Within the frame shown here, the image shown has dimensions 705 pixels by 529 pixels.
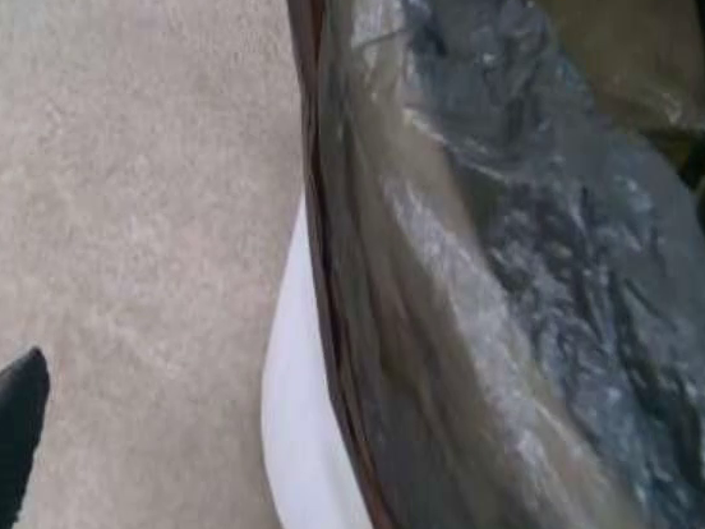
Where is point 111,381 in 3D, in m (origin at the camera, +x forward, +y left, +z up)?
(0.332, 0.134, -0.049)

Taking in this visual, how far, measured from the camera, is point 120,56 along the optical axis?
1.345ft

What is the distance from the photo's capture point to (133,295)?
0.353 meters

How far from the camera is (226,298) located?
371 mm

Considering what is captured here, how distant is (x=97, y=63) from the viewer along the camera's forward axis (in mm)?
403

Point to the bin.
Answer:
[529,406]

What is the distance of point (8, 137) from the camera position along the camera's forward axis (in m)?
0.366

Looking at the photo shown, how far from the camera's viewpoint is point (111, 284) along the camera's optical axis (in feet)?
1.155

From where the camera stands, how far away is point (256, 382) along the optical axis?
1.171ft

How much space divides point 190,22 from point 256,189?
108mm

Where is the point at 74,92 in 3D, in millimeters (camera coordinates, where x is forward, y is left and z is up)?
(390, 179, 83)

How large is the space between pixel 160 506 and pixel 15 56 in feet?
0.787

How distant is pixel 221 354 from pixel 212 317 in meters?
0.018

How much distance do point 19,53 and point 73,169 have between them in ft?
0.249

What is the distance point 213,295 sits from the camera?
1.210 ft

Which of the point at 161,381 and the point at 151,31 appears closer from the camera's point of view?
the point at 161,381

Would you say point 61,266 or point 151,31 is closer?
point 61,266
